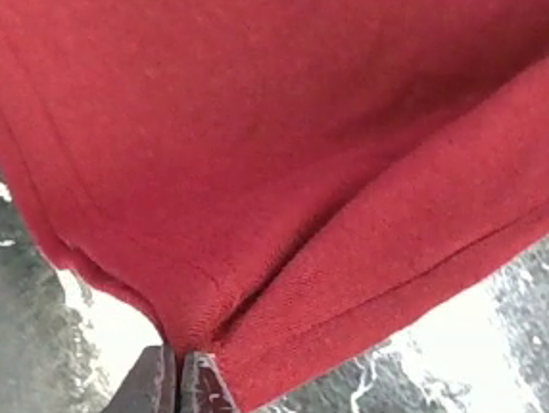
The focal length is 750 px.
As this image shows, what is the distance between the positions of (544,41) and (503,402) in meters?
0.16

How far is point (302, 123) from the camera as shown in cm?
33.5

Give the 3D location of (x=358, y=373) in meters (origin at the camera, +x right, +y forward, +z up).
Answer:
(0.038, 0.343, -0.077)

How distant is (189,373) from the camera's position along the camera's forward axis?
0.13 meters

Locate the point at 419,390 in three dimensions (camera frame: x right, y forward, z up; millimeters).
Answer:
(66, 345, -85)

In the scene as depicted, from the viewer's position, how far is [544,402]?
0.35m

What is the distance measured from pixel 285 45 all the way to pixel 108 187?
0.10 metres

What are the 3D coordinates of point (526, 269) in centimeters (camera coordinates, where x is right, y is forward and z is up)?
(11.3, 34.9, -2.9)

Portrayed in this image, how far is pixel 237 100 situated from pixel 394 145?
0.231 ft

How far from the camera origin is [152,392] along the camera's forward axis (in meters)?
0.11

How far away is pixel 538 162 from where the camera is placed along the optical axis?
0.30 meters

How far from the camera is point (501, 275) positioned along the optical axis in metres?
0.35

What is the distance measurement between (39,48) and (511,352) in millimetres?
253

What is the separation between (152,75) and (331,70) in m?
0.08

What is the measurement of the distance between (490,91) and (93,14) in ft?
0.58

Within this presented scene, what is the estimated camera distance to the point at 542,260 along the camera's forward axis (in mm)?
350

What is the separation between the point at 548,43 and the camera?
342 millimetres

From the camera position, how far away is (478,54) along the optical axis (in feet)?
1.12
